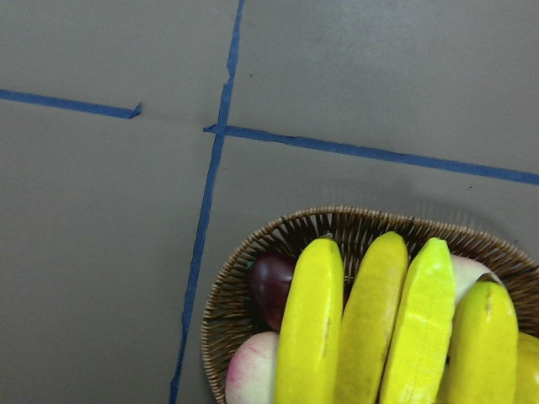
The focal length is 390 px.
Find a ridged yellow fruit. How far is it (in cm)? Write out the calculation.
Position in the image: (306, 374)
Opposite edges: (283, 319), (340, 324)
Size in pixels = sqrt((340 - 283)^2 + (324 - 319)^2) = 57 px
Actual size ≈ 4.1 cm
Distance = focal length * actual size / size in pixels = 390 * 4.1 / 57 = 28.1 cm
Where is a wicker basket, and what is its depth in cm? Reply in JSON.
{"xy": [354, 226], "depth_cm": 34.2}
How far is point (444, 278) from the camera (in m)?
0.265
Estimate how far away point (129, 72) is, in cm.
39.4
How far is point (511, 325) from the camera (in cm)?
25.5
